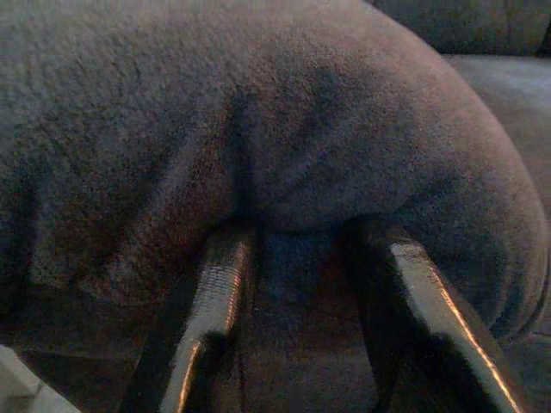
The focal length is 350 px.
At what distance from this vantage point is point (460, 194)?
0.324 feet

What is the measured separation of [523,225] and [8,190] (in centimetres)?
13.5

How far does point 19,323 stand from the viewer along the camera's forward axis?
9.0cm

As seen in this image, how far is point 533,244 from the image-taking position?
0.11 metres

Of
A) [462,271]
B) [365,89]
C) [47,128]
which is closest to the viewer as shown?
[47,128]

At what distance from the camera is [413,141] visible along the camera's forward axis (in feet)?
0.30

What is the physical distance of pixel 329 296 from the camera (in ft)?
0.35

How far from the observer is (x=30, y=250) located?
0.07m

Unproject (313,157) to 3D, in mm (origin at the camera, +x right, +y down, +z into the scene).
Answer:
(8, -11, 87)

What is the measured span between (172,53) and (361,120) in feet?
0.15

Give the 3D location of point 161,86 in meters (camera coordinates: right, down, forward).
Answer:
(-0.024, -0.024, 0.070)

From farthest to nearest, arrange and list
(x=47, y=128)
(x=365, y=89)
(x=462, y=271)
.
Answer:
(x=462, y=271) > (x=365, y=89) > (x=47, y=128)

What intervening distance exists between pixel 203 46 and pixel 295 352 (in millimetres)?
94

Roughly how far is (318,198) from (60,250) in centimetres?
6.2

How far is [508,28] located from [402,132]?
2.323 ft

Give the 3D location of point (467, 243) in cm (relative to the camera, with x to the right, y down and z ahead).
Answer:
(5.6, 1.2, 10.3)

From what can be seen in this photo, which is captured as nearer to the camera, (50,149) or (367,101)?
(50,149)

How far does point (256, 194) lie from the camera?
89mm

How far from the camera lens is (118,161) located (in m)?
0.07

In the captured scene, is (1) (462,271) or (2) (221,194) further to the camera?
(1) (462,271)

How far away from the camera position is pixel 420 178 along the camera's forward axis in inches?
3.72

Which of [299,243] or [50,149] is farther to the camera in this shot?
[299,243]

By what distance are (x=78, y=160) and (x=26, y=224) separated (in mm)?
18
